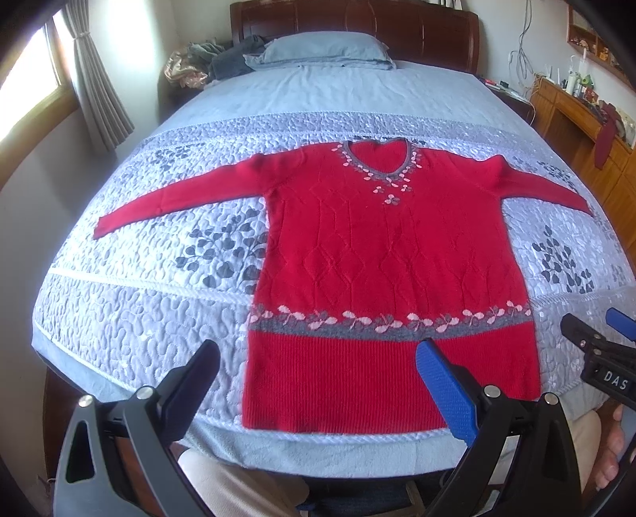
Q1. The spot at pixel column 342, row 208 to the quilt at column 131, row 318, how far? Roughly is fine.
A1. 38 centimetres

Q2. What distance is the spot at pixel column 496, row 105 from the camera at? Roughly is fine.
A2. 75 centimetres

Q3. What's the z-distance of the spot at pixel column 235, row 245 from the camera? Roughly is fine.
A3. 36 centimetres

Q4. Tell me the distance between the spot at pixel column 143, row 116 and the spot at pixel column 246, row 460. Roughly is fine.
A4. 188 centimetres

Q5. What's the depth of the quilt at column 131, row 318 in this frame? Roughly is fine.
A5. 28 centimetres

